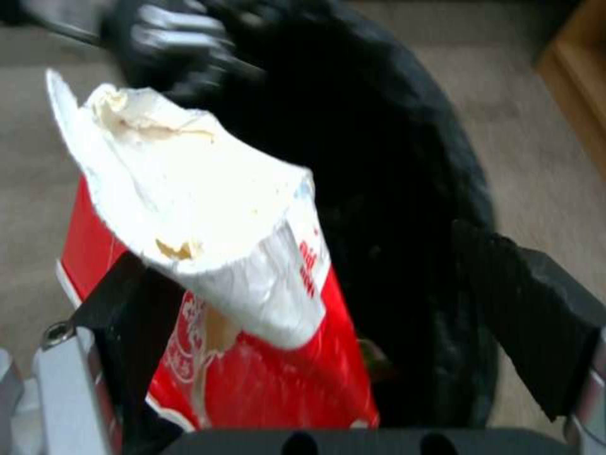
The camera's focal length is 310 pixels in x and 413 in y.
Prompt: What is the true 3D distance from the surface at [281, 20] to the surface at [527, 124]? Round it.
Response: 0.83 m

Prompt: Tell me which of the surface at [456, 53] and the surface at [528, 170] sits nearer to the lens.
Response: the surface at [528, 170]

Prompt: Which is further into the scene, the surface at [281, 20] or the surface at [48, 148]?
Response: the surface at [48, 148]

